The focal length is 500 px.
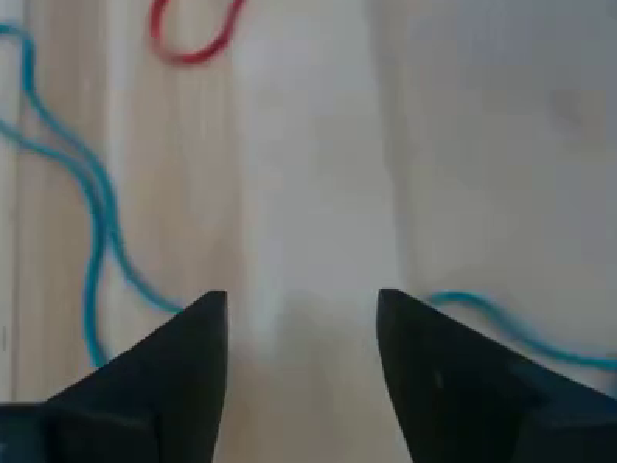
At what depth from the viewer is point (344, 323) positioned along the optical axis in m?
0.135

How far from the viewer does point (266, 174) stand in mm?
147

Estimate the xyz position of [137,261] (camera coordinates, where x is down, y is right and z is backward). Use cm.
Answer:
(0.9, -5.2, -14.8)

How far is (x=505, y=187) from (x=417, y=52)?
4.6 cm

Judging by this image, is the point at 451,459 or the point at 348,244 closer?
the point at 451,459

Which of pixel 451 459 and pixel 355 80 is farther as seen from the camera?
pixel 355 80

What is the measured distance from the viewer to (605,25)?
0.140 meters

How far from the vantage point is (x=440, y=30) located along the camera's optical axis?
0.483 feet

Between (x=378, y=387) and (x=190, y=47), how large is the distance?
0.118m

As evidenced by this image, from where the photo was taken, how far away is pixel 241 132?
0.150 metres

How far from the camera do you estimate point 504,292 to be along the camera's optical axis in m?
0.131

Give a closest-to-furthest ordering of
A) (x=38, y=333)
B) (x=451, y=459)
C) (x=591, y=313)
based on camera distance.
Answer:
1. (x=451, y=459)
2. (x=591, y=313)
3. (x=38, y=333)

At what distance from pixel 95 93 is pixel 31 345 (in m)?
0.084

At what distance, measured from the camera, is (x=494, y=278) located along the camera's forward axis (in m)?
0.132

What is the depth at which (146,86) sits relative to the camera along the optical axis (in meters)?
0.159

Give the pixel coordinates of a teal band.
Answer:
(94, 194)

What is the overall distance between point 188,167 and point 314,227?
4.3 cm

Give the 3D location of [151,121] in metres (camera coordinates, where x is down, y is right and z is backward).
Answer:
(-0.035, -0.050, -0.156)
